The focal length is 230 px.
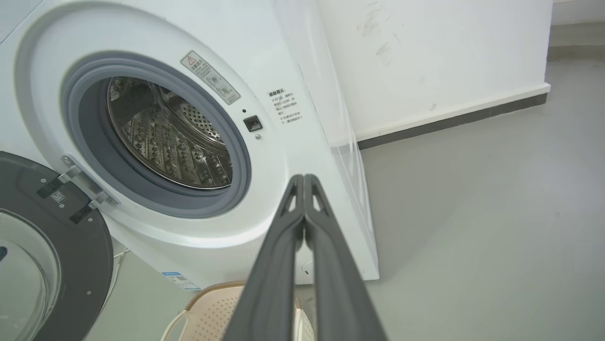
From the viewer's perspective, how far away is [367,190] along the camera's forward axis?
822mm

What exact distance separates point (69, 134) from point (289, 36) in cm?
44.9

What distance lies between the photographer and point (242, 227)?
20.23 inches

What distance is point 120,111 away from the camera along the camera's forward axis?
0.556m

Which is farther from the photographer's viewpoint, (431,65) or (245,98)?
(431,65)

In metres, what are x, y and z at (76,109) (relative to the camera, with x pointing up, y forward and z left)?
(0.097, 0.375, 0.374)

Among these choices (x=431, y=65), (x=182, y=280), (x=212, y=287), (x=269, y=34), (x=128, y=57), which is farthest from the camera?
(x=431, y=65)

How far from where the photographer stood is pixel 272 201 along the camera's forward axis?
0.448 meters

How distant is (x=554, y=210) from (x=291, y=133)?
671 mm

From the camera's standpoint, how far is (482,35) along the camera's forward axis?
2.295 ft

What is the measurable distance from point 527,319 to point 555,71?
1.049m

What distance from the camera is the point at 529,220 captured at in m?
0.537

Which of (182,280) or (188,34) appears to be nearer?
(188,34)

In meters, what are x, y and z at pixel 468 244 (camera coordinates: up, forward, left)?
(-0.187, 0.553, -0.406)

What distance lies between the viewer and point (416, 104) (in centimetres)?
86.8

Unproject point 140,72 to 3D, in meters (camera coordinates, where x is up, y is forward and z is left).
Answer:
(0.131, 0.317, 0.222)

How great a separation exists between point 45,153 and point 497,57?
4.009ft

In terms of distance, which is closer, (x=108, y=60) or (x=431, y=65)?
(x=108, y=60)

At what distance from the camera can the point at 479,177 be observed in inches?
26.85

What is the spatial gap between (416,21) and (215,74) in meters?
0.697

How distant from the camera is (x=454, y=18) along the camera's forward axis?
0.686m

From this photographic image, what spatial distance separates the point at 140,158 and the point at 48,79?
0.770ft

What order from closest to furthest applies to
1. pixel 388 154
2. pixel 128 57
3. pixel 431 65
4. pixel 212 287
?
pixel 128 57 → pixel 212 287 → pixel 431 65 → pixel 388 154
